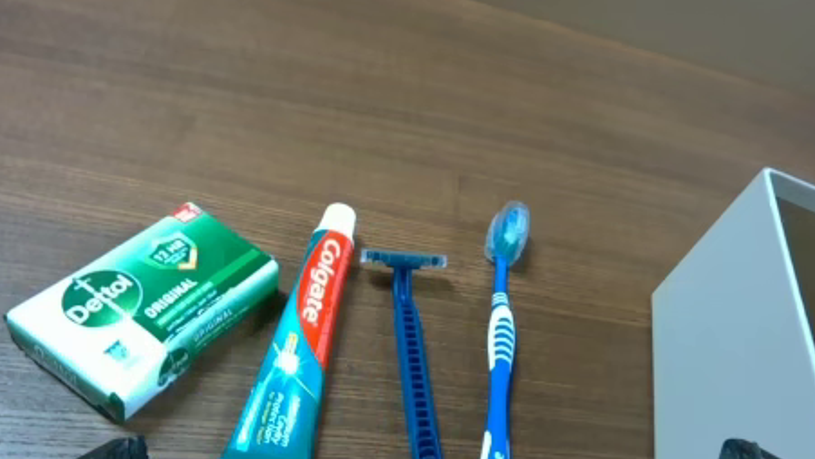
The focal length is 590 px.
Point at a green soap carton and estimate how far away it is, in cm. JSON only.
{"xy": [114, 329], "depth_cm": 21.3}
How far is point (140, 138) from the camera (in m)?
0.32
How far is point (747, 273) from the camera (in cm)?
24.2
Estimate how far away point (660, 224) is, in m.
0.41
